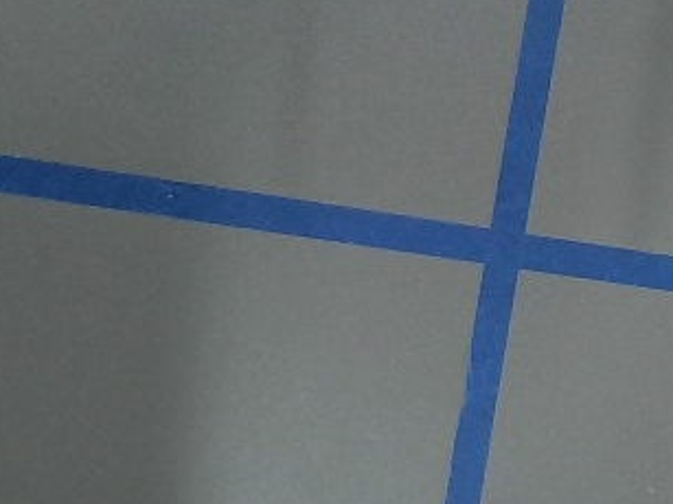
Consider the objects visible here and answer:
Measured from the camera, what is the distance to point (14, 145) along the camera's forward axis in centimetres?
27.7

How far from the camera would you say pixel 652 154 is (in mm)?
277

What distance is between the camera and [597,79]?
275 millimetres

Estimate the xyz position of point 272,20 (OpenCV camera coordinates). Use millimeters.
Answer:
(-17, -62, 274)

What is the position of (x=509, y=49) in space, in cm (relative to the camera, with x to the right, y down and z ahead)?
(4.8, -5.6, 27.5)

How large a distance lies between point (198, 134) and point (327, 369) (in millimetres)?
73

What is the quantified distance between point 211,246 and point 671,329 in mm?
132

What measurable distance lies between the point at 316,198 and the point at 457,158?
4.0 cm

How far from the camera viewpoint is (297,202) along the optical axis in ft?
0.91

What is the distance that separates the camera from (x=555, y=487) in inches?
11.28

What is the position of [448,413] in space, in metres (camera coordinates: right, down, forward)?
(0.032, 0.045, 0.284)

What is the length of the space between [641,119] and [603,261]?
4.1 centimetres

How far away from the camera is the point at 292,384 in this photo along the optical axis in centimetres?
28.4

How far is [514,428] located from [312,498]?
0.06m

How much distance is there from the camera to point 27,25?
0.27m

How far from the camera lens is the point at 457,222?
10.99 inches

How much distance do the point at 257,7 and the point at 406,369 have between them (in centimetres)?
10.7

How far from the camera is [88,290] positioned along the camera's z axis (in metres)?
0.28
